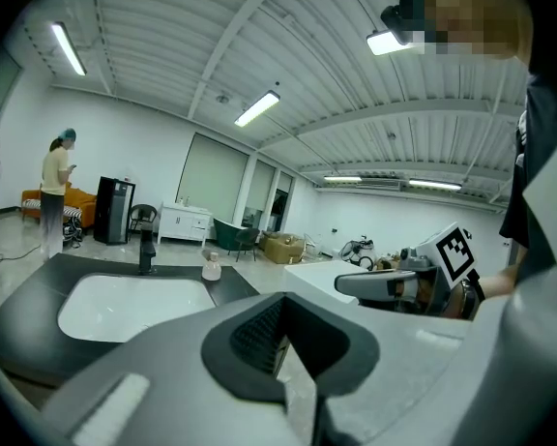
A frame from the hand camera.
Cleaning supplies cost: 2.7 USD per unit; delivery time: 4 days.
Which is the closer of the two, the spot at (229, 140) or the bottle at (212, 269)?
the bottle at (212, 269)
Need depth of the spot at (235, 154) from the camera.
about 3.57 meters
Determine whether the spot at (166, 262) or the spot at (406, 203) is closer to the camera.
the spot at (166, 262)
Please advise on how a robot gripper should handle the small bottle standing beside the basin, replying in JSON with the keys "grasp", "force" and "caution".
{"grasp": "Close the jaws around the sides of the body", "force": "gentle", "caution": "Keep it upright in case it contains liquid"}
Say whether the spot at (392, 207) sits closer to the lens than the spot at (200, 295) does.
no
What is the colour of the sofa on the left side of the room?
The sofa is orange.
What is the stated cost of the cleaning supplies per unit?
2.7 USD per unit
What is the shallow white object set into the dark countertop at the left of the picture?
It appears to be a white sink basin.
